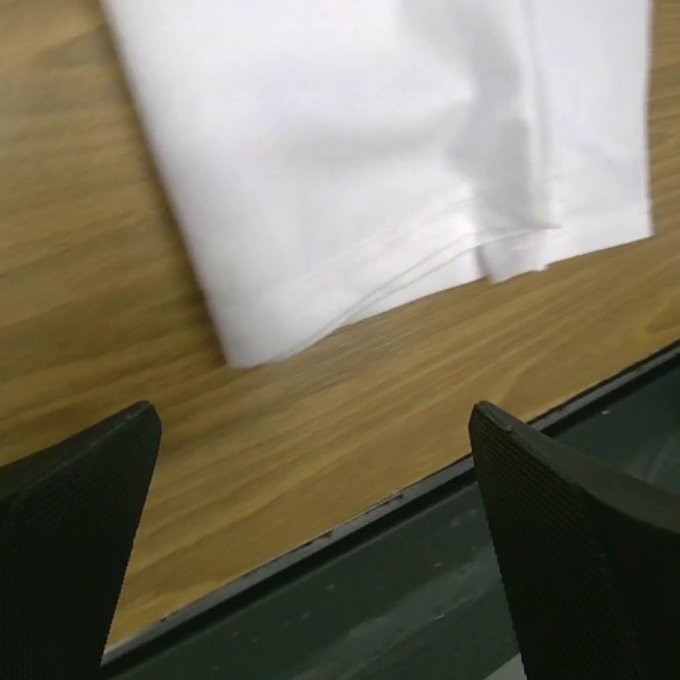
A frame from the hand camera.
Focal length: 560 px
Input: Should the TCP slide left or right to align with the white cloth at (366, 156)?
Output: Right
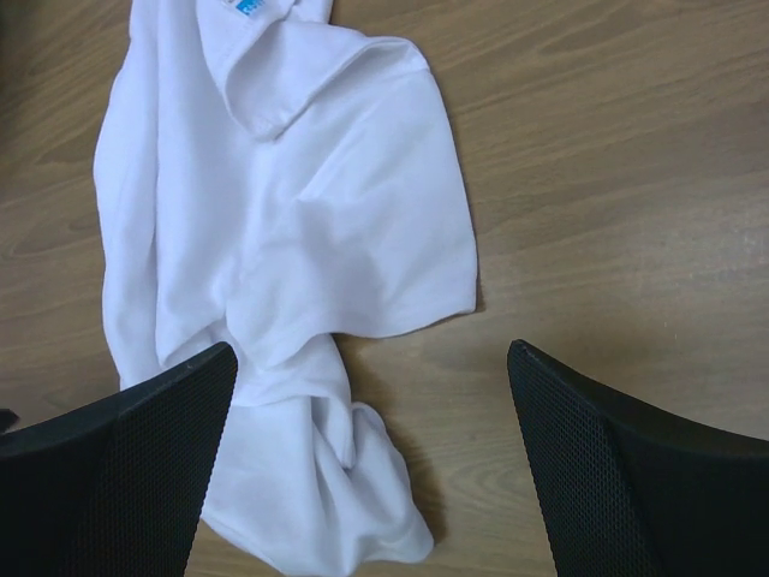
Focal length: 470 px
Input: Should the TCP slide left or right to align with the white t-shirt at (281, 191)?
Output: Left
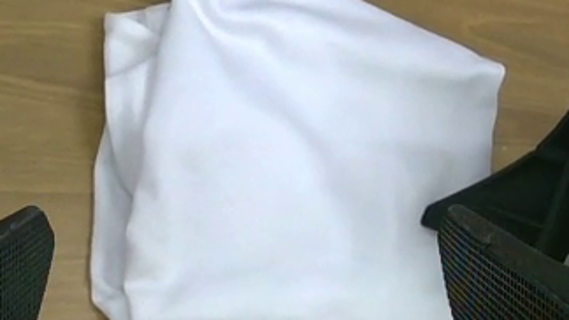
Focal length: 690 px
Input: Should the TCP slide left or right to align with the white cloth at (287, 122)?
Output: Right
